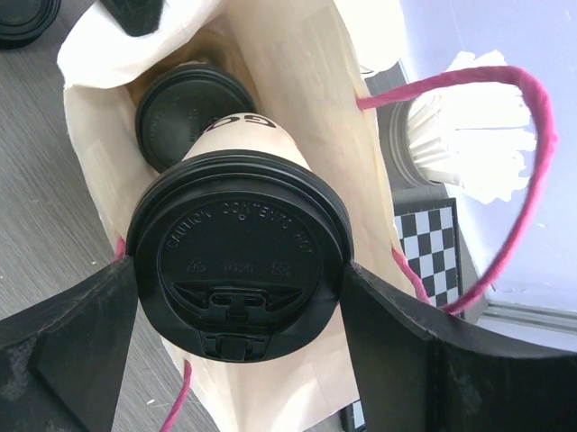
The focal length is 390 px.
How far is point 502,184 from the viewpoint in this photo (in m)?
0.409

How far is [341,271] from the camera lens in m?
0.143

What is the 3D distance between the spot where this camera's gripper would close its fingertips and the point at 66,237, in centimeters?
27.8

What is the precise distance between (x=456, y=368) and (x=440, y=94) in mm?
357

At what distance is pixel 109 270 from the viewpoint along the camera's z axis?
0.122 m

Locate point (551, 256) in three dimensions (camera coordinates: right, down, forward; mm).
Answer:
(453, 72, 722)

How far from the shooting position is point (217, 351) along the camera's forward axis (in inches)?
5.97

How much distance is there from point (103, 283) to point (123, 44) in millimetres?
97

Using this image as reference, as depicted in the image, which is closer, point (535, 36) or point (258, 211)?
point (258, 211)

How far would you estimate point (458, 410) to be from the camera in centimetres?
7.0

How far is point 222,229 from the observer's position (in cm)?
13.0

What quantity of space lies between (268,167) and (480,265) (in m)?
0.795

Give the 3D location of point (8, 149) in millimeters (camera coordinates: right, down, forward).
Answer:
(-249, -59, 321)

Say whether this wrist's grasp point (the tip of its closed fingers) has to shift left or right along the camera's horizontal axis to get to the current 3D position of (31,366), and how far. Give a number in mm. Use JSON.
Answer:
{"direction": "left", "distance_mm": 29}

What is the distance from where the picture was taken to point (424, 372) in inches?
3.21

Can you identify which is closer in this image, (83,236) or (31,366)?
(31,366)

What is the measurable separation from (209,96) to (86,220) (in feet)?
0.706

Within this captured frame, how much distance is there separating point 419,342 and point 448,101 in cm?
34.4

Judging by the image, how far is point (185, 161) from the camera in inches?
5.20

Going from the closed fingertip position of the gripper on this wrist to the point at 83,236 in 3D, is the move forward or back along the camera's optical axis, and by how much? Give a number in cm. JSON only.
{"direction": "forward", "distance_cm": 21.0}

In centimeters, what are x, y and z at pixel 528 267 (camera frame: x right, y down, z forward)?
(43.8, 9.6, 76.0)

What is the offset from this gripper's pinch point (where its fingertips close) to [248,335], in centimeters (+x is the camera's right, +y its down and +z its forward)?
(0.4, 2.6, 0.0)

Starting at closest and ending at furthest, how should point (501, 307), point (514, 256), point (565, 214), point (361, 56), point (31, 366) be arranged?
point (31, 366)
point (361, 56)
point (565, 214)
point (514, 256)
point (501, 307)

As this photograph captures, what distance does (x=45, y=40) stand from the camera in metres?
0.343

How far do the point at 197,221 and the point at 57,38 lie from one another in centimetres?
33.8

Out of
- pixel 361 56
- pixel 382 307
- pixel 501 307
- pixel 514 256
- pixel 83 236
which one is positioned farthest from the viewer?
pixel 501 307

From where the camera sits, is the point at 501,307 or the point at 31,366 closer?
the point at 31,366
